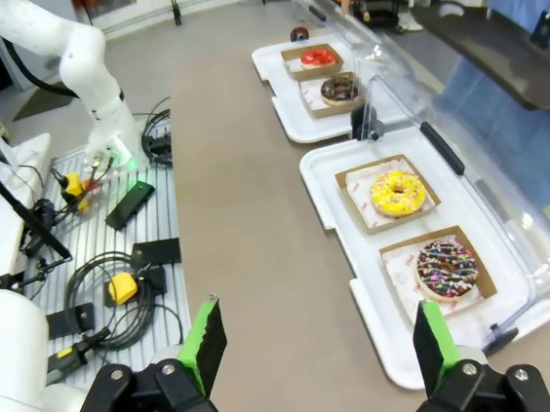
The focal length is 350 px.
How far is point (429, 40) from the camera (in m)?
3.09
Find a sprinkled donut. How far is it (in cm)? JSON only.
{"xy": [448, 272], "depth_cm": 47.6}
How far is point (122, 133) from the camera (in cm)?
88.3
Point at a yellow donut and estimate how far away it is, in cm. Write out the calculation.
Position in the image: (397, 192)
Edge pixels: (371, 193), (424, 193)
Apparent span = 424 − 371 = 53 px
Real span ≈ 9.2 cm
Depth = focal length × real span ÷ apparent span = 350 × 9.2 ÷ 53 = 60.8 cm
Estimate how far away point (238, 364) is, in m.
0.46
